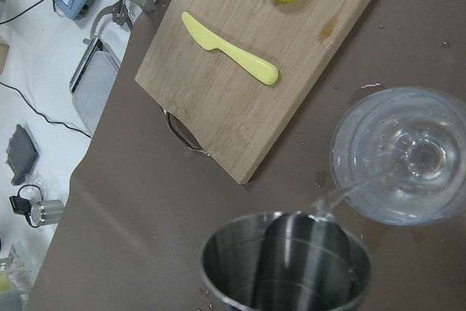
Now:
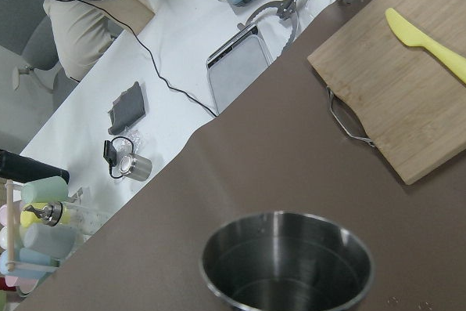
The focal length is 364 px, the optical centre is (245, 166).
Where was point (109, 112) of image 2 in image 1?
[7, 162]
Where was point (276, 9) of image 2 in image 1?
[111, 15]
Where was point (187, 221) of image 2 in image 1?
[95, 261]
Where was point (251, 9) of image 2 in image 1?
[91, 18]
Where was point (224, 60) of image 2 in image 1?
[82, 83]
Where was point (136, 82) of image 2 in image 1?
[18, 125]
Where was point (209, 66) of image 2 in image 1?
[72, 92]
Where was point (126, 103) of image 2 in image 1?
[17, 149]
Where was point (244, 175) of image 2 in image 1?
[125, 206]
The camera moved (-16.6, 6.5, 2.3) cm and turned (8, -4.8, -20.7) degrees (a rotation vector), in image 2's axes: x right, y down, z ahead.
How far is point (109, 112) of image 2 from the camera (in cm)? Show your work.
Same point in image 1: (7, 162)
Lens distortion: small
Without the rotation = (7, 162) rotated by (-8, 4.8, 20.7) degrees = (56, 137)
Disparity in x = 56 - 109 = -53 px
Pixels from centre = 56 - 245 = -189 px
Depth = (focal length * move right - pixels from centre * move ahead) / disparity = (364 * (-16.6) - (-189) * 2.3) / (-53) = (-6042.4 - (-434.7)) / (-53) = -5607.7 / (-53) = 105.8 cm
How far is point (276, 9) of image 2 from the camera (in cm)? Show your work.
Same point in image 1: (111, 15)
Lens distortion: small
Without the rotation = (111, 15) rotated by (-8, 4.8, 20.7) degrees = (198, 44)
Disparity in x = 198 - 276 = -78 px
Pixels from centre = 198 - 245 = -47 px
Depth = (focal length * move right - pixels from centre * move ahead) / disparity = (364 * (-16.6) - (-47) * 2.3) / (-78) = (-6042.4 - (-108.1)) / (-78) = -5934.3 / (-78) = 76.1 cm
